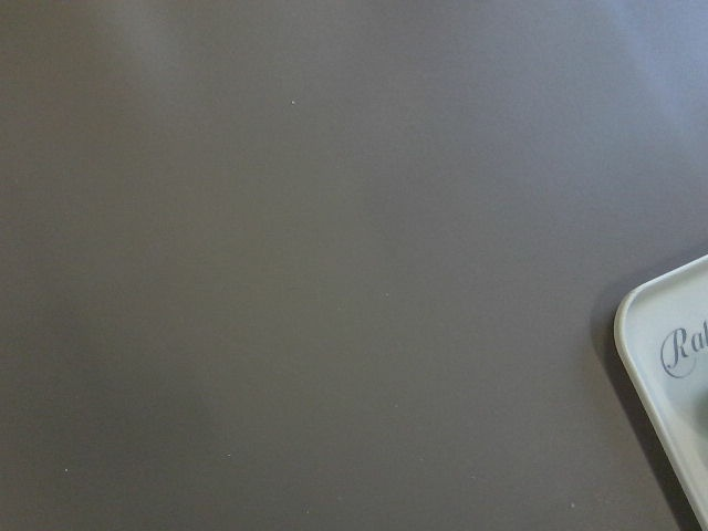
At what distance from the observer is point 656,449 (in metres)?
0.308

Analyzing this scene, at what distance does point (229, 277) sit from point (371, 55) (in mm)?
170

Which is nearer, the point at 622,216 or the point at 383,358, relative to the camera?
the point at 383,358

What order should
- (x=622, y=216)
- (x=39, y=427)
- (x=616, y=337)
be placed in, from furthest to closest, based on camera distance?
(x=622, y=216), (x=616, y=337), (x=39, y=427)

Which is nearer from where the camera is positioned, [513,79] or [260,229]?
[260,229]

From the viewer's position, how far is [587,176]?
1.120ft

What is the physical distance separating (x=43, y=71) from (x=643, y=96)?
1.280 feet

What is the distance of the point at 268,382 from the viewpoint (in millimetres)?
279

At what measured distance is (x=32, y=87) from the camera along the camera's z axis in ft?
0.958

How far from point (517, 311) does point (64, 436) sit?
0.842ft

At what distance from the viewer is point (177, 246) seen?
0.286 m

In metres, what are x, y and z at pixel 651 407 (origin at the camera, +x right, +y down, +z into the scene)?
(0.176, 0.083, 0.304)

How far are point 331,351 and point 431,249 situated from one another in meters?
0.087

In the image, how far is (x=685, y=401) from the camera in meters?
0.316

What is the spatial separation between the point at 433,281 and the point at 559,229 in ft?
0.304

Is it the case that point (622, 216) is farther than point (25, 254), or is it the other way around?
point (622, 216)

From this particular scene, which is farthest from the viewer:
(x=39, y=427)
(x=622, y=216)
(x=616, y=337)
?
(x=622, y=216)

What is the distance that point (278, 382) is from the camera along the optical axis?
280 mm

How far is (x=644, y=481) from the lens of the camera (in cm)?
30.3

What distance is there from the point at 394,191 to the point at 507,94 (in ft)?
0.356

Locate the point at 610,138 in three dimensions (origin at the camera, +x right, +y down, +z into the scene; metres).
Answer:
(0.175, -0.089, 0.351)

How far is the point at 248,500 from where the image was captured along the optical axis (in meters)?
0.265

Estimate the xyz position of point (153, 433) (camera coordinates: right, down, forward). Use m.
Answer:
(-0.103, 0.084, 0.264)
